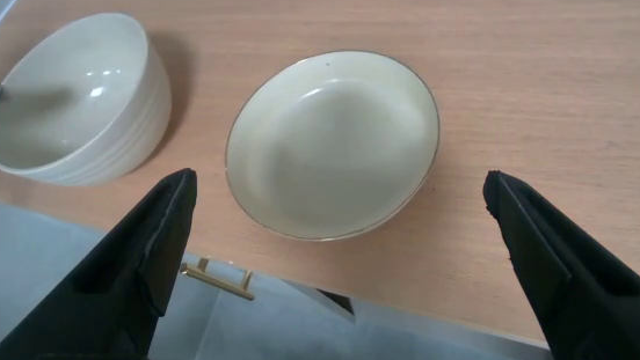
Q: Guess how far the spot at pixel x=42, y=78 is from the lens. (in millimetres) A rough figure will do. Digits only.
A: 307
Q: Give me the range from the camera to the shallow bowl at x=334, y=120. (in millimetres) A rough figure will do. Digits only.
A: 275
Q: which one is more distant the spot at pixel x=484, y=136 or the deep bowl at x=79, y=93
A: deep bowl at x=79, y=93
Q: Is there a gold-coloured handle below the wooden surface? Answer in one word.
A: Yes
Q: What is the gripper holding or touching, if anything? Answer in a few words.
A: Nothing, it is empty
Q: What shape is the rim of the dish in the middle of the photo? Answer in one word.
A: Round
